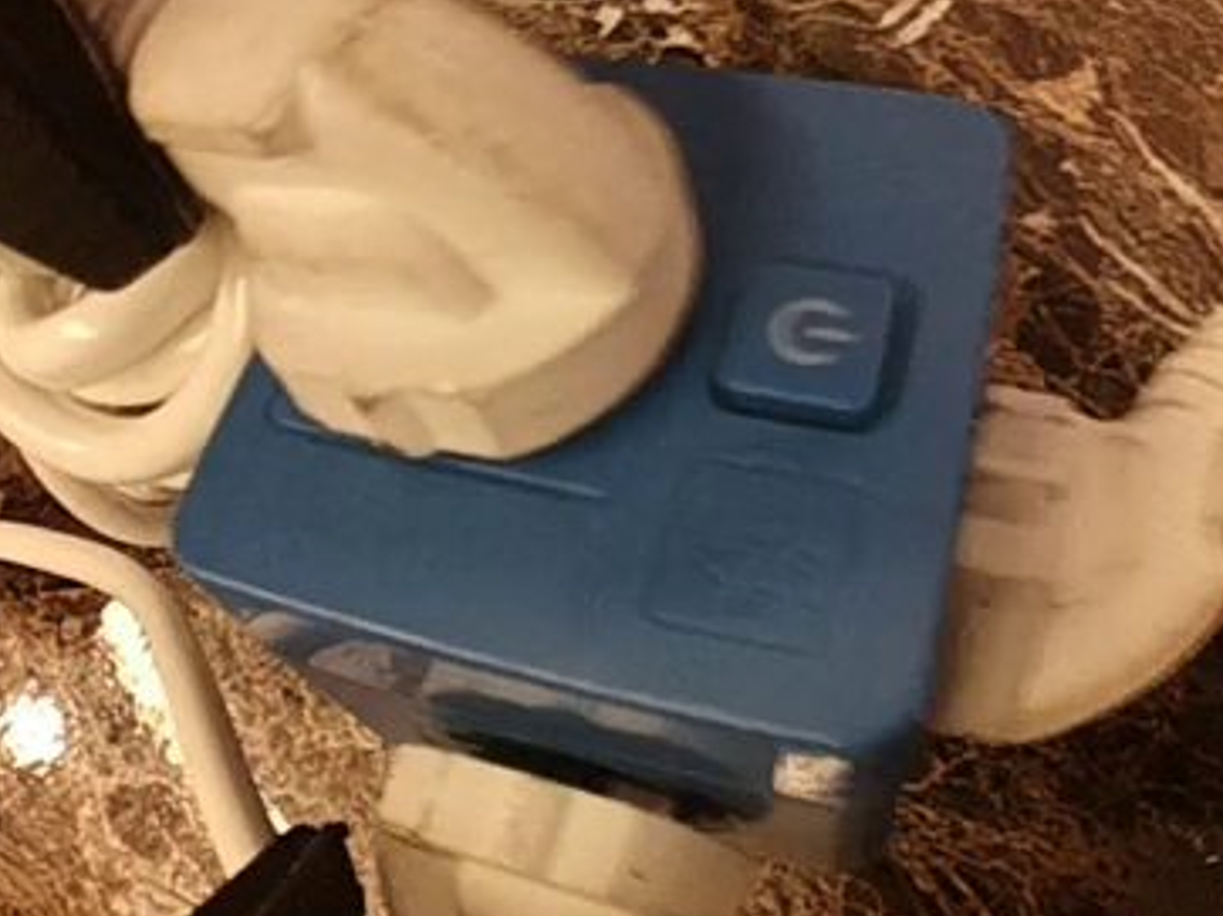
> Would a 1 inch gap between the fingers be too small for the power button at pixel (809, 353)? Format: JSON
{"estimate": false}
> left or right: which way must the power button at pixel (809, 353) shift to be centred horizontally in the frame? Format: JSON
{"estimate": "left"}
